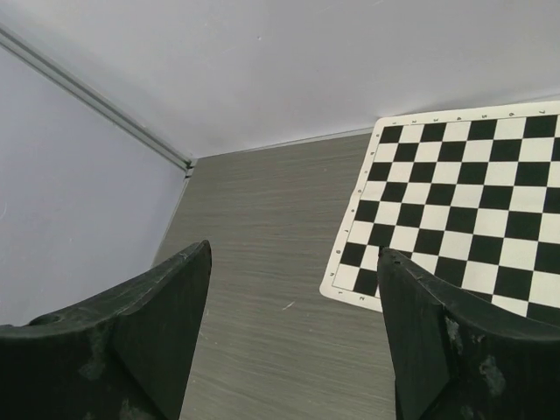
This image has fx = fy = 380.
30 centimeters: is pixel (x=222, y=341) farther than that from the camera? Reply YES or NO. YES
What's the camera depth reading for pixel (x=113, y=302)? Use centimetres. 8.9 centimeters
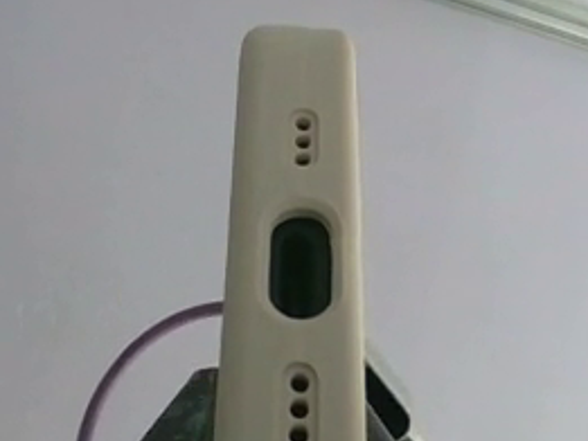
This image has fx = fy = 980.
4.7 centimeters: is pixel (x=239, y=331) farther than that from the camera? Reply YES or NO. YES
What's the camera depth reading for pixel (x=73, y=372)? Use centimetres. 86.7 centimeters
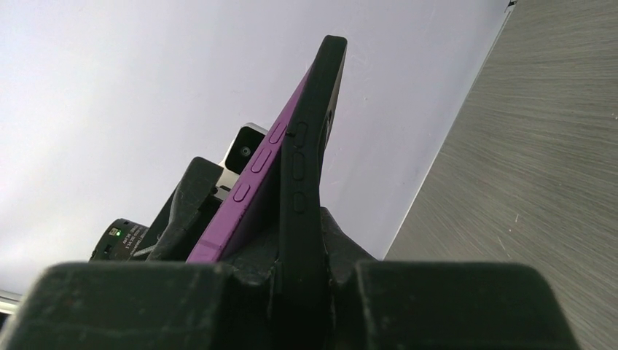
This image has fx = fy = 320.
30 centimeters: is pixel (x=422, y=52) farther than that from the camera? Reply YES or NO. YES
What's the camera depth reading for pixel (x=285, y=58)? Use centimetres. 61.9 centimeters
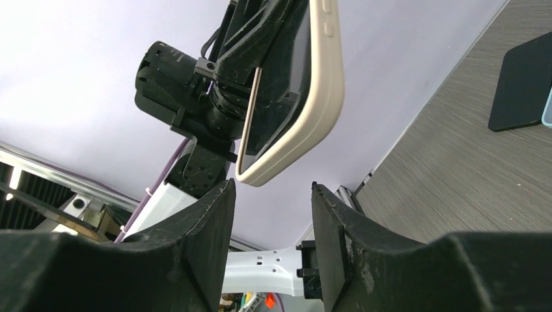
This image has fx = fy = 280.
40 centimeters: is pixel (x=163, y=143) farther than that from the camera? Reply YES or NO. YES
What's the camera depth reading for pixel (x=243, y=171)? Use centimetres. 12.8 centimeters
